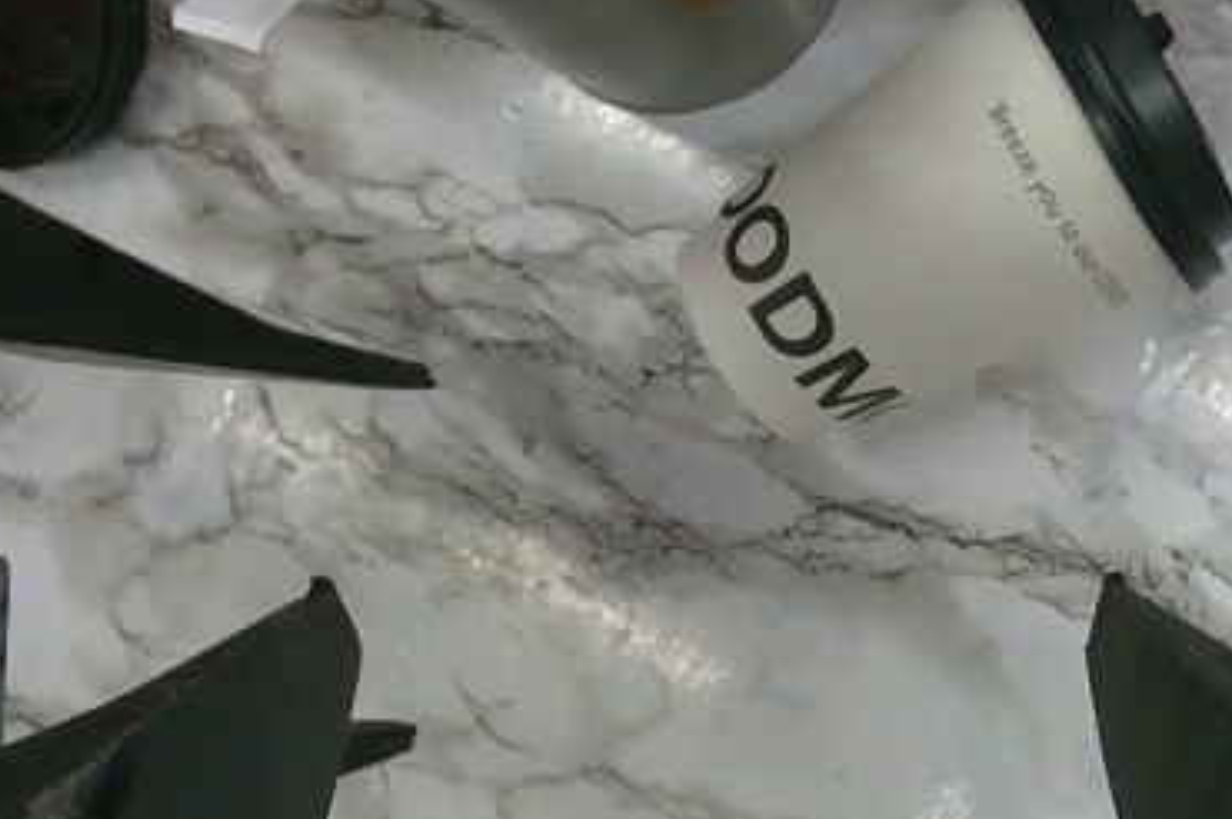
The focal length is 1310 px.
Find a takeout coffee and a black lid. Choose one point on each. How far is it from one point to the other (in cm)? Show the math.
Takeout coffee: at (1017, 191), depth: about 27.5 cm
Black lid: at (11, 11), depth: about 41.5 cm
Offset across the image: about 30.8 cm
Depth offset = 41.5 - 27.5 = 14.0 cm
Total distance = sqrt(offset across the image^2 + depth offset^2) = sqrt(30.8^2 + 14.0^2) = 33.8 cm
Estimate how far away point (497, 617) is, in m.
0.401
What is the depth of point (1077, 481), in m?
0.357
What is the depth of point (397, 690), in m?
0.410
